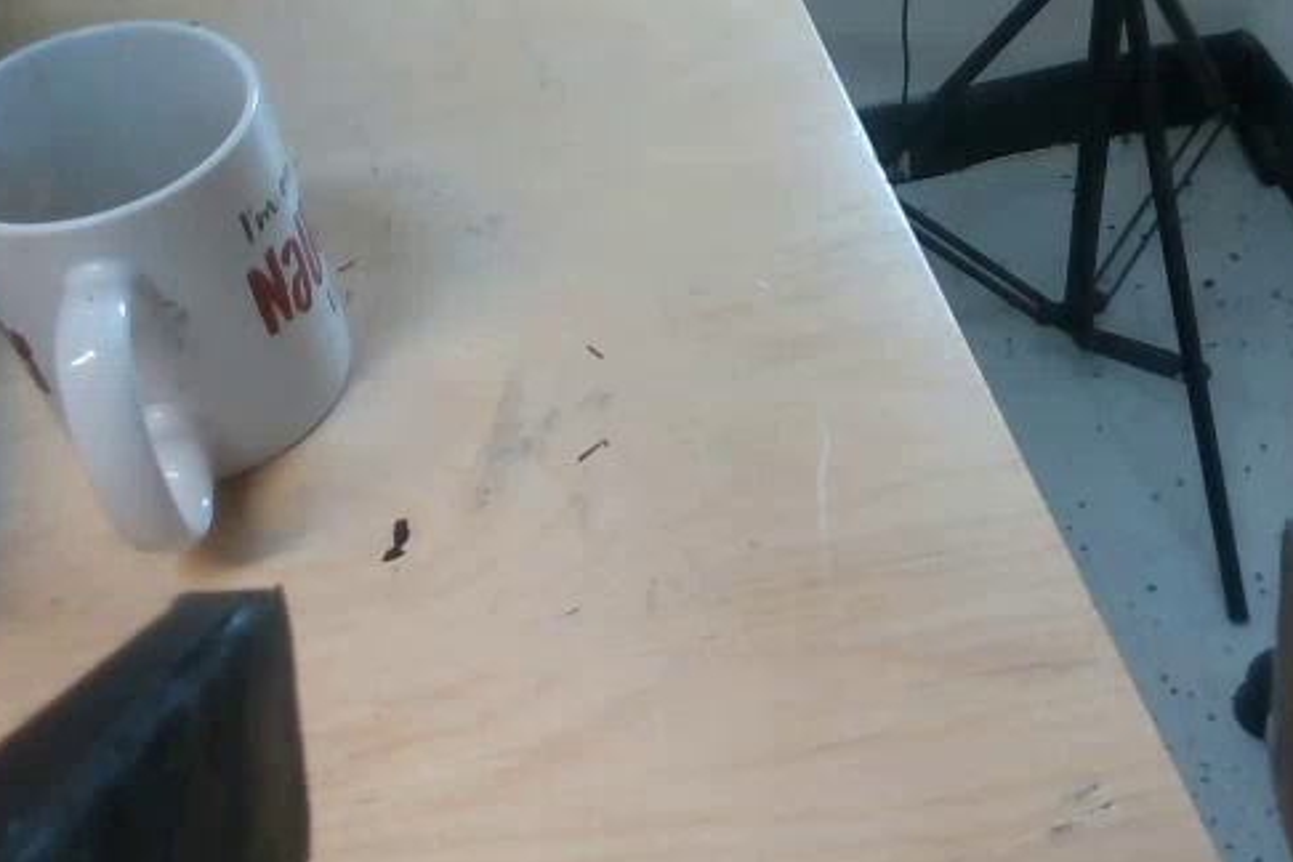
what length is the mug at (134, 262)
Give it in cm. 12.3 centimetres
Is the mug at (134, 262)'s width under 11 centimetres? yes
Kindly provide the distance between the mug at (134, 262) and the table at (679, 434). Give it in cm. 14.5 centimetres
